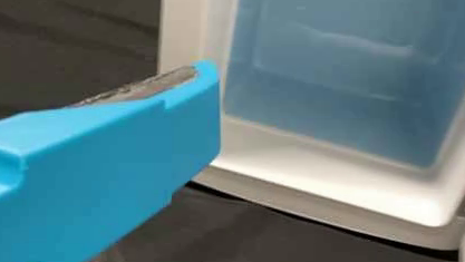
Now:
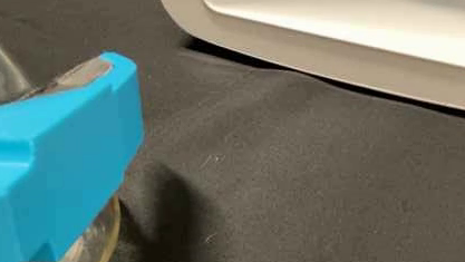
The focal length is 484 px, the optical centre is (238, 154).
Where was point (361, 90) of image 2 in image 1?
[296, 217]
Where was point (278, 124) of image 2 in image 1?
[243, 241]
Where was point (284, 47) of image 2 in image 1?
[245, 186]
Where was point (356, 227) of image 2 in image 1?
out of view
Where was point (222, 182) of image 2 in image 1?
out of view
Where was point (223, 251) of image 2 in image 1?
out of view
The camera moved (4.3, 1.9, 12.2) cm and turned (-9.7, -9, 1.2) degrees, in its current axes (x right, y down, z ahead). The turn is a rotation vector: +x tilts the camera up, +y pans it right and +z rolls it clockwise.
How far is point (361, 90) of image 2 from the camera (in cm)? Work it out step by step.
Match in image 1: (296, 217)
Lens distortion: small
Without the rotation = (296, 217) rotated by (9.7, 9, -1.2) degrees = (375, 133)
Parallax in y = 133 − 90 = 43 px
Pixels from centre = 133 − 154 = -21 px
Depth = (focal length × move down − pixels from centre × move ahead) ÷ parallax = (484 × 1.9 − (-21) × 12.2) ÷ 43 = (919.6 − (-256.2)) ÷ 43 = 1175.8 ÷ 43 = 27.3 cm
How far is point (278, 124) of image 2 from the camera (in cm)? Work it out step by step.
Match in image 1: (243, 241)
Lens distortion: small
Without the rotation = (243, 241) rotated by (9.7, 9, -1.2) degrees = (320, 158)
Parallax in x = 320 − 278 = 42 px
Pixels from centre = 320 − 238 = 82 px
Depth = (focal length × move right − pixels from centre × move ahead) ÷ parallax = (484 × 4.3 − 82 × 12.2) ÷ 42 = (2081.2 − 1000.4) ÷ 42 = 1080.8 ÷ 42 = 25.7 cm
